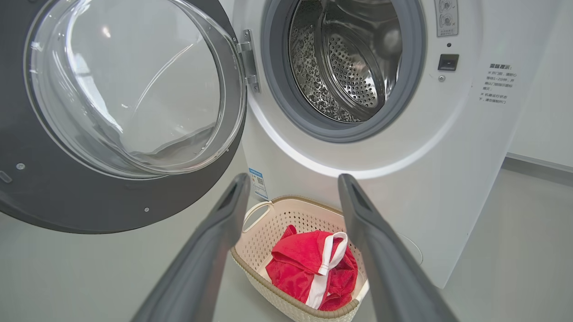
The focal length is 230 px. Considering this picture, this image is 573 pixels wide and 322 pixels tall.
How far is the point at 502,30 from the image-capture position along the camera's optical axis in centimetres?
25.9

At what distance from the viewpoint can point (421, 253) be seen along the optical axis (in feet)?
1.45

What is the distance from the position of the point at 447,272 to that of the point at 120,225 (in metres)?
0.59

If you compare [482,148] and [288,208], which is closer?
[482,148]

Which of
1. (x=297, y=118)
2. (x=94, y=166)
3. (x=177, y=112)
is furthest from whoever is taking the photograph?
(x=297, y=118)

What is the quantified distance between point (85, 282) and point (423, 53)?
93.2 centimetres

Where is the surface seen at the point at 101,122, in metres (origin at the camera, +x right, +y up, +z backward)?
(-0.237, 0.049, -0.286)

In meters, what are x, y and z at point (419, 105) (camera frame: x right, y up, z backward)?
(0.208, 0.087, -0.362)

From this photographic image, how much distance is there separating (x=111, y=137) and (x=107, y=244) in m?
0.63

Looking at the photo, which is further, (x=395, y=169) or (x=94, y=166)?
(x=395, y=169)

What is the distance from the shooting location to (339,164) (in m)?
0.49

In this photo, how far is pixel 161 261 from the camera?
62.3 centimetres

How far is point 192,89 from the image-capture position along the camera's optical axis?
14.49 inches

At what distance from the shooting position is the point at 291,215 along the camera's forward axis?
1.881 feet

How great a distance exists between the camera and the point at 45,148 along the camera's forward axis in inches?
10.09

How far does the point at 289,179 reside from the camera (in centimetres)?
60.1

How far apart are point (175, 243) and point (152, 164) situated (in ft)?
1.51
